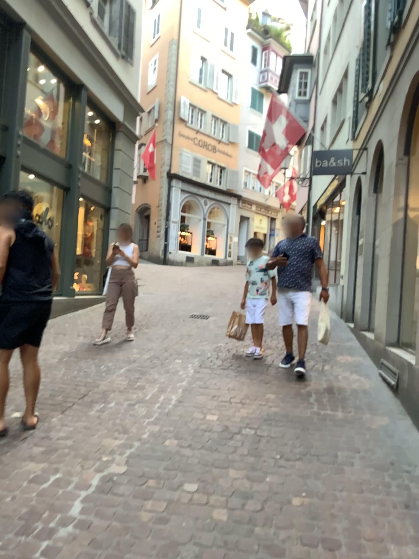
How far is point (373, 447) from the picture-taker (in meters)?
3.05

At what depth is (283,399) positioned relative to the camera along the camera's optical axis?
12.8 feet

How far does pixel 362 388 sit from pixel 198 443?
192 cm

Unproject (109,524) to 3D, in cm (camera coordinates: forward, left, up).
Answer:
(213, 46, -115)

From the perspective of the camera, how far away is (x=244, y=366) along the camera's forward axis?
190 inches

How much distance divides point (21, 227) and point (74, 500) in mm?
1765

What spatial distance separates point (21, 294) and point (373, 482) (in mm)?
2449

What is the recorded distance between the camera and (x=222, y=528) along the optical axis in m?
2.12

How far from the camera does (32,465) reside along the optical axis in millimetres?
2645

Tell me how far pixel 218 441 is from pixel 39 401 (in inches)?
59.3

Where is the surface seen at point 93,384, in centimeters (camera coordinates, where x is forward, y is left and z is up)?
(406, 101, -97)

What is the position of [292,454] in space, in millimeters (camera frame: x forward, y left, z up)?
(2908, -527, -1137)

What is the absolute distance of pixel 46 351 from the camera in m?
4.97

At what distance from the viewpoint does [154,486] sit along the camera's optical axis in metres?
2.46

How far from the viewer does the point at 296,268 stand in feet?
16.1

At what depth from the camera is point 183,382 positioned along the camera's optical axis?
4.23m

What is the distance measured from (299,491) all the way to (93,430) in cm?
144
